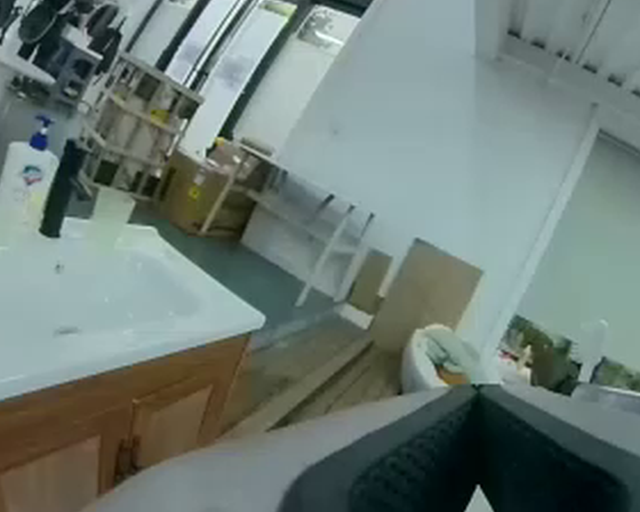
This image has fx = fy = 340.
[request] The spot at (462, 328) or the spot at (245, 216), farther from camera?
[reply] the spot at (245, 216)
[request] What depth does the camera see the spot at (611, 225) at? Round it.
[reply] 2.1 metres
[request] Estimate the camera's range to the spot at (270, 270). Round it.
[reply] 2.7 metres
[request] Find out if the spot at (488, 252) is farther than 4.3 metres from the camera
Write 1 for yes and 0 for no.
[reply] 0
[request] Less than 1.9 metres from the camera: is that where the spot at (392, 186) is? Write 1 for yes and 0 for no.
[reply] 0
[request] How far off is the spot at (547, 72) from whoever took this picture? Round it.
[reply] 2.1 metres
